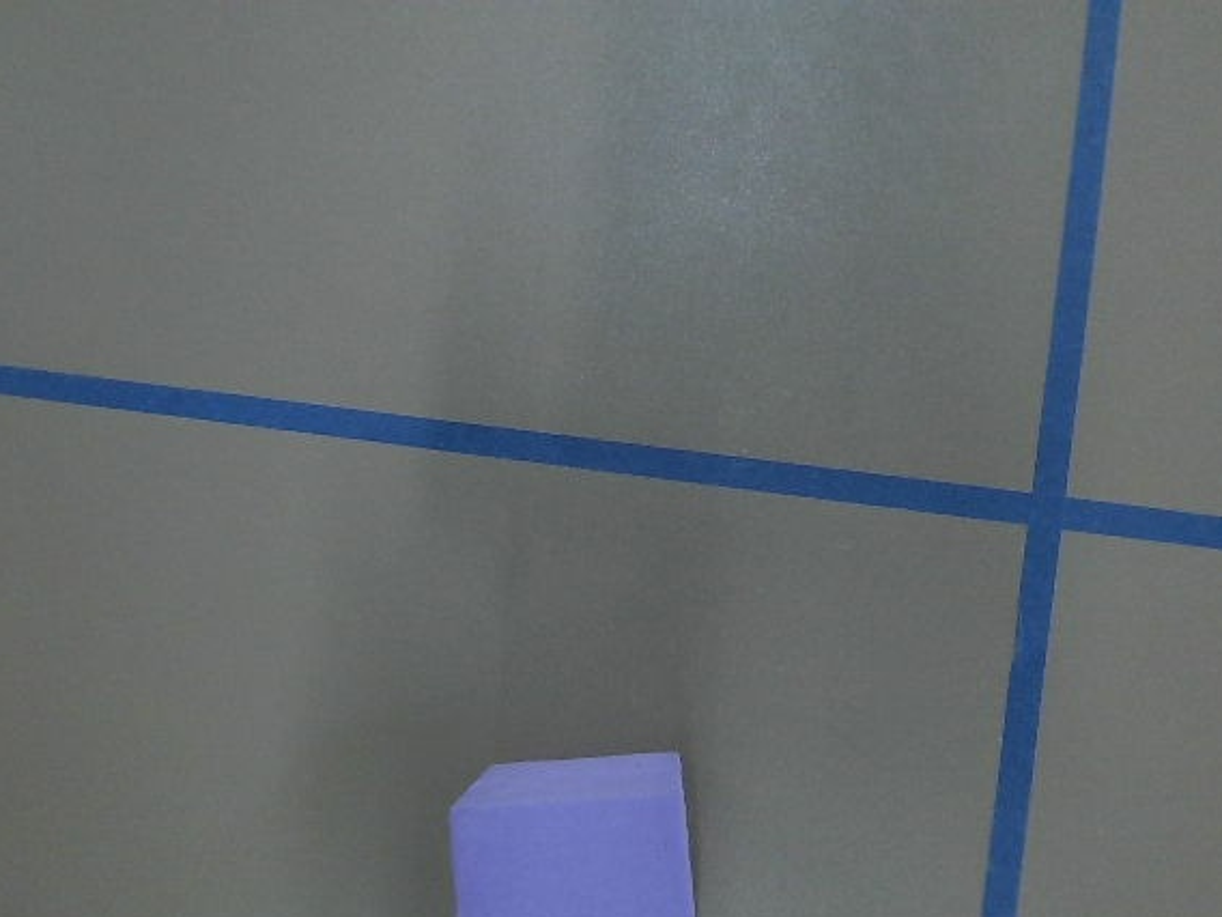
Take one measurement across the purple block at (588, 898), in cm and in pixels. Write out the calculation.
Actual size ~ 6.1 cm
Opposite edges: (457, 909), (693, 891)
Size in pixels = sqrt((693 - 457)**2 + (909 - 891)**2) = 237 px
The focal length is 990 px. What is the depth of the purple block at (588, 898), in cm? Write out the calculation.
Depth = focal length * actual size / size in pixels = 990 * 6.1 / 237 = 25.5 cm
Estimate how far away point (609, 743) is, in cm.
31.3
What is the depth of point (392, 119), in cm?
33.2
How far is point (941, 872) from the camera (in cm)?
30.1
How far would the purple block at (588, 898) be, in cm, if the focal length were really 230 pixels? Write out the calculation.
Depth = focal length * actual size / size in pixels = 230 * 6.1 / 237 = 5.9 cm
